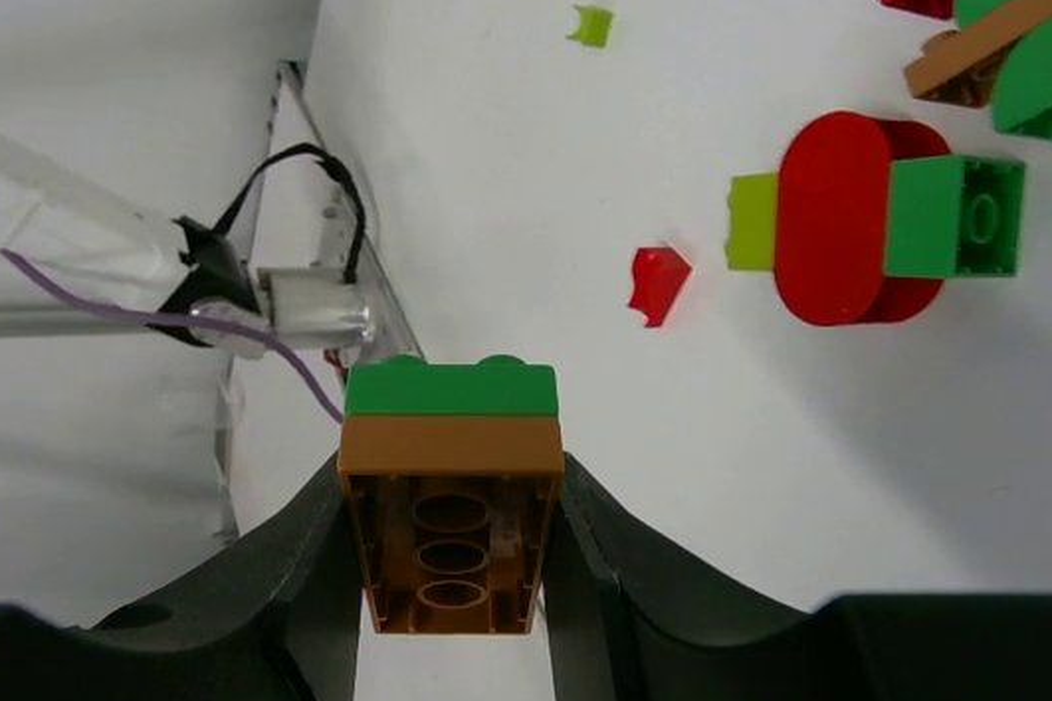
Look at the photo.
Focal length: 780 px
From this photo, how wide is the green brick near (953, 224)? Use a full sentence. Side to side, the width of the green brick near (953, 224) is about 0.036 meters.
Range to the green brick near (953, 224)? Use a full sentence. Along the camera's viewing axis, the green brick near (953, 224) is 0.199 meters out.
